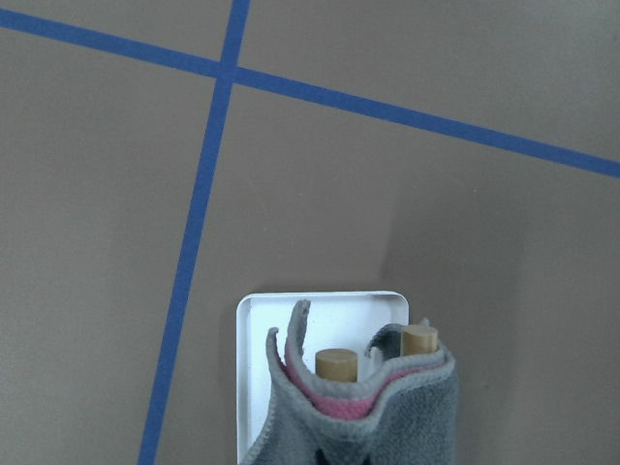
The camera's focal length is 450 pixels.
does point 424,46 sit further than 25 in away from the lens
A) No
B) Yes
A) No
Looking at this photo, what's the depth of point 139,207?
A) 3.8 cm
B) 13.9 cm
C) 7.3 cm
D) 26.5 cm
D) 26.5 cm
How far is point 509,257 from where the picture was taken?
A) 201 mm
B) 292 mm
B) 292 mm
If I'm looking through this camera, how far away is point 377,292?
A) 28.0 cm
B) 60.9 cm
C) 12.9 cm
A) 28.0 cm
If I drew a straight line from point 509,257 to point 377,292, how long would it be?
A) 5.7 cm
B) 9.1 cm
B) 9.1 cm
